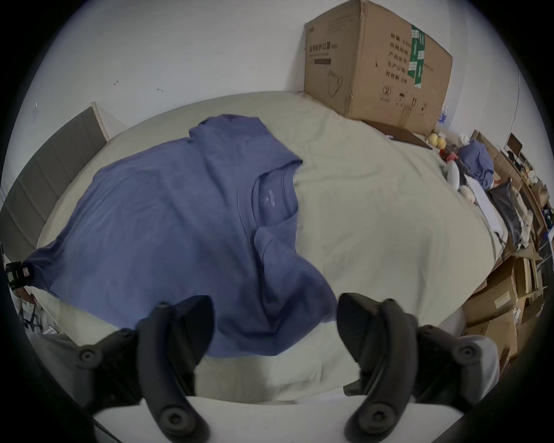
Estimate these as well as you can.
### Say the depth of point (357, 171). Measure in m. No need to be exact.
0.27

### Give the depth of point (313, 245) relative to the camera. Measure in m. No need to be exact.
0.18

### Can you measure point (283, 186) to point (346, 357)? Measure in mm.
222

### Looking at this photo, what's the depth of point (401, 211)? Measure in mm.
213

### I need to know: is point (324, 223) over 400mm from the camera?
no

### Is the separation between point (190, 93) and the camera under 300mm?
no

